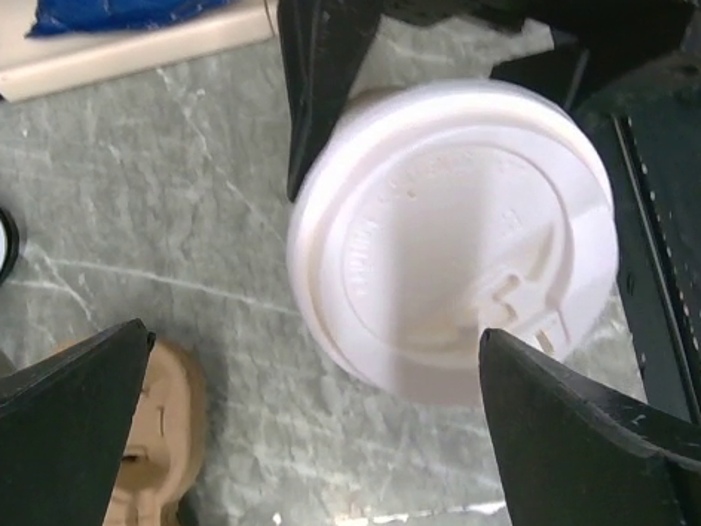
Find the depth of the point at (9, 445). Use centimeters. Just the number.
8.7
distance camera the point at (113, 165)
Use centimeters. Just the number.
46.2
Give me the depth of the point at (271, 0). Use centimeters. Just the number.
45.9
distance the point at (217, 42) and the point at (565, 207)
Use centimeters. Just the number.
39.2
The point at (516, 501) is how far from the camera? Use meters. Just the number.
0.120
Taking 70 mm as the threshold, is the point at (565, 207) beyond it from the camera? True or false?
true
